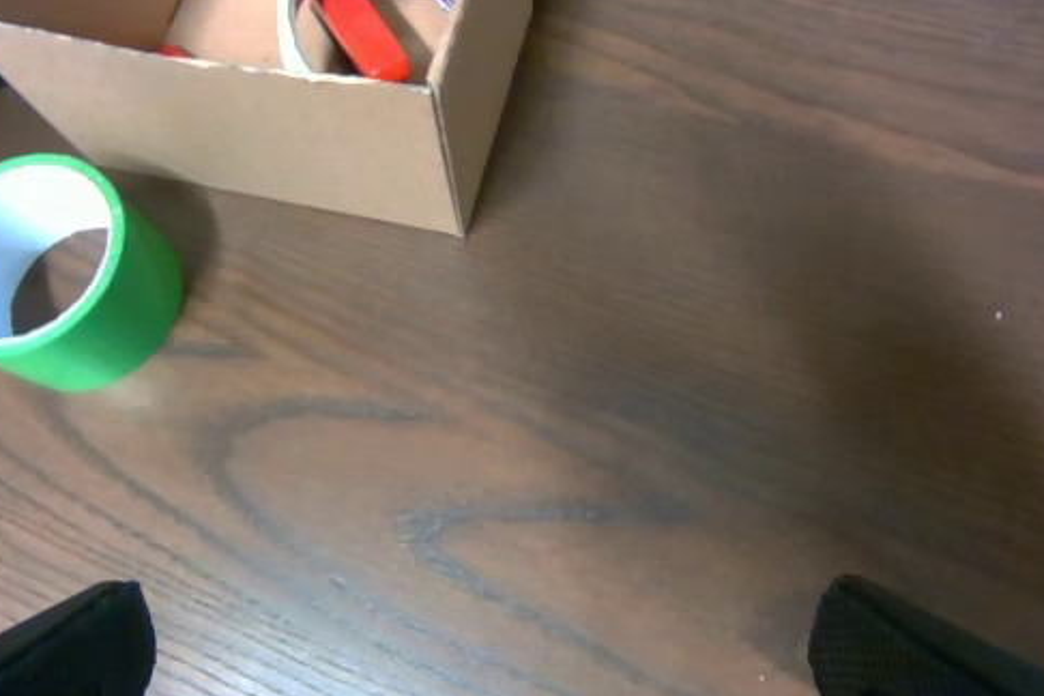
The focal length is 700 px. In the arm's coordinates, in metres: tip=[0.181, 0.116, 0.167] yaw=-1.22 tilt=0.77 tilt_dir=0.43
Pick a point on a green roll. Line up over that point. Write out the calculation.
Green roll: at (41, 198)
Where the gripper would land: (514, 624)
Error right in the picture ≈ -0.204 m
Error up in the picture ≈ 0.173 m
Picture right, in the arm's axes = (cos(yaw), sin(yaw)) = (cos(-1.22), sin(-1.22)) = (0.344, -0.939)
Picture up, in the arm's axes = (-sin(yaw), cos(yaw)) = (0.939, 0.344)
Move = error right × picture right + error up × picture up = -0.204 × (0.344, -0.939) + 0.173 × (0.939, 0.344) = (0.092, 0.251) m
Goal = tip + move = (0.181, 0.116) + (0.092, 0.251) = (0.273, 0.367) m
Length of the move = √(0.092² + 0.251²) = 0.267 m
Already lined up (within 0.02 m)? 0.267 ≥ 0.02, so no
